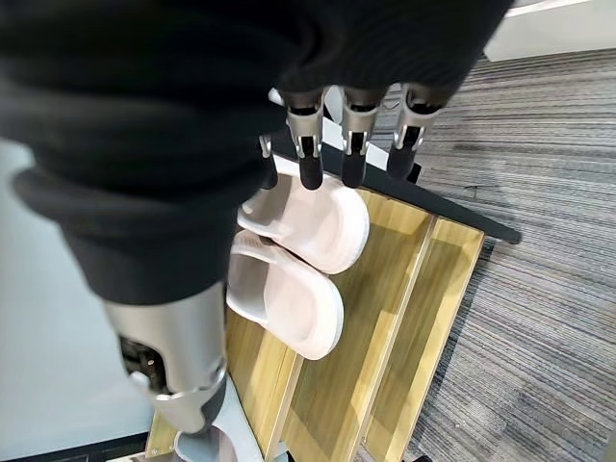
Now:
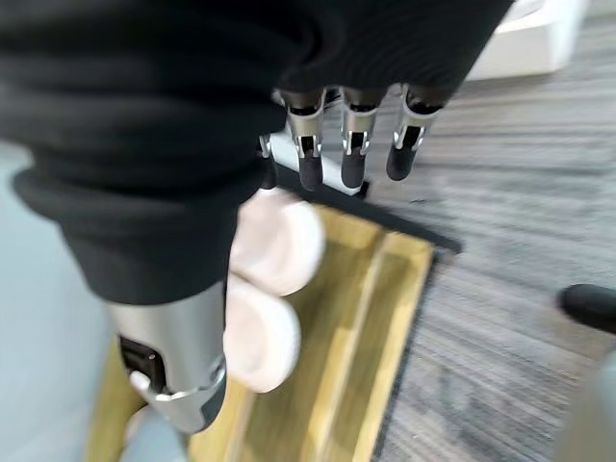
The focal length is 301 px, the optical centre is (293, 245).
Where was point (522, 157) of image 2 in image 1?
[594, 140]
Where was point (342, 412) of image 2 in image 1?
[382, 395]
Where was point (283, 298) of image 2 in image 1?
[330, 277]
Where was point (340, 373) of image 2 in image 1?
[382, 355]
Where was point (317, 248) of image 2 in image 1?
[363, 232]
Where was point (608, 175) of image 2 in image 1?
out of view
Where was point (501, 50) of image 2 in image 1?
[573, 24]
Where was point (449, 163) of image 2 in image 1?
[510, 146]
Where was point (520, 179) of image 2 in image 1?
[591, 164]
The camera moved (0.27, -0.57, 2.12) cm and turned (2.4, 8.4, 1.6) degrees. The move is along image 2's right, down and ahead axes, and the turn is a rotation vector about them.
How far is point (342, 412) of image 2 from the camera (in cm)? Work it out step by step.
Same point in image 1: (382, 395)
Lens distortion: small
With the camera's turn undone = (382, 395) rotated by (-2.4, -8.4, -1.6) degrees = (341, 404)
Disparity in y = 404 - 412 = -8 px, too small to triangulate
Estimated depth ~ 58.5 cm
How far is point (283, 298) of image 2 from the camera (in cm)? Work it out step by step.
Same point in image 1: (330, 277)
Lens distortion: small
With the camera's turn undone = (330, 277) rotated by (-2.4, -8.4, -1.6) degrees = (287, 289)
Disparity in y = 289 - 298 = -9 px, too small to triangulate
Estimated depth ~ 27.2 cm
